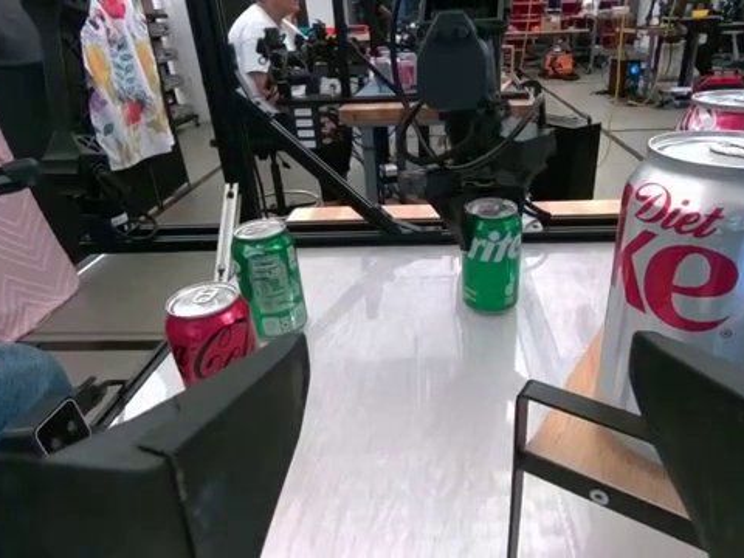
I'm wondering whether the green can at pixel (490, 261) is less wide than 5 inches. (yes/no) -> yes
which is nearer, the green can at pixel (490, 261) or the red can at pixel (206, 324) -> red can
